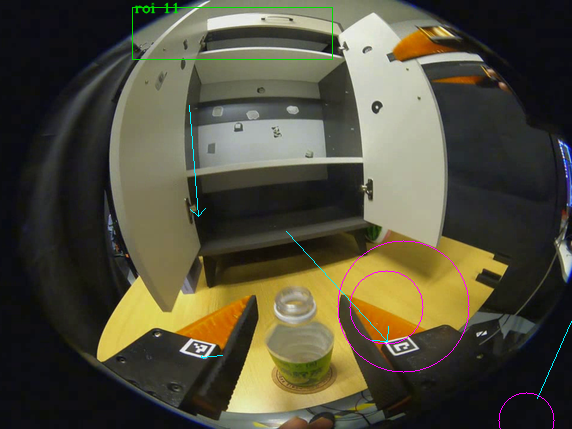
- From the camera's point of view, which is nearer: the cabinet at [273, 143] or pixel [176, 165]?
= pixel [176, 165]
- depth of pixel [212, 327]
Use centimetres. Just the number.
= 9.0
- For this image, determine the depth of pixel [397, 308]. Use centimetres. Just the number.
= 29.6
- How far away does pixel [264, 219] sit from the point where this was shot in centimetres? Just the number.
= 61.8
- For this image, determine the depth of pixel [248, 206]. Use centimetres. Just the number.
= 66.8
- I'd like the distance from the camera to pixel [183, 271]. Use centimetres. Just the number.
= 27.6
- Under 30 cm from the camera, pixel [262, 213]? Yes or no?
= No
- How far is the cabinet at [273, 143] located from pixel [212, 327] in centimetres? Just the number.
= 67.3
